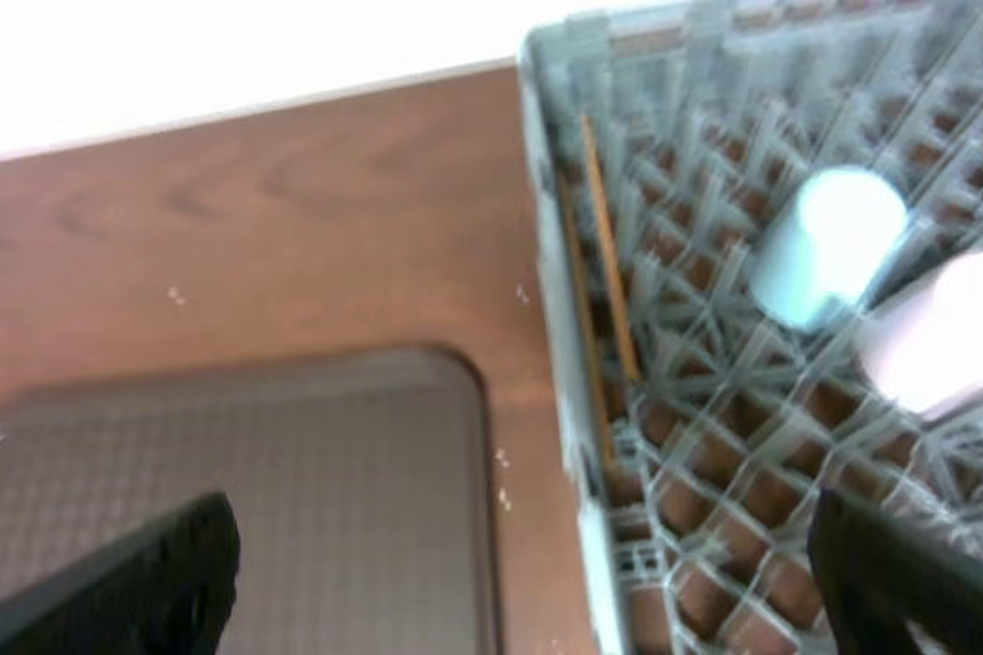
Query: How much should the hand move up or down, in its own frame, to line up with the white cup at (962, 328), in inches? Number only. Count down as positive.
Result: 2.1
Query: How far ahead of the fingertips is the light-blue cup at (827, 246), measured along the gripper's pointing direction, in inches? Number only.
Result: 9.5
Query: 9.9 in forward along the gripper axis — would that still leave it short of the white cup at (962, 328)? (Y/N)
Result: N
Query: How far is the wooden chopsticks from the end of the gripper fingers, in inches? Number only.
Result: 13.6
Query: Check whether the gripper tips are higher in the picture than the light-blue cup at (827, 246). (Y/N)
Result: N
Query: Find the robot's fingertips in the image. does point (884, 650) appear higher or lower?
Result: lower
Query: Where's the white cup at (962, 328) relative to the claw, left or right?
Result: right
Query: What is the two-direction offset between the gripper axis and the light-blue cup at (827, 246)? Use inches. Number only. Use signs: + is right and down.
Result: [6.8, 0.9]
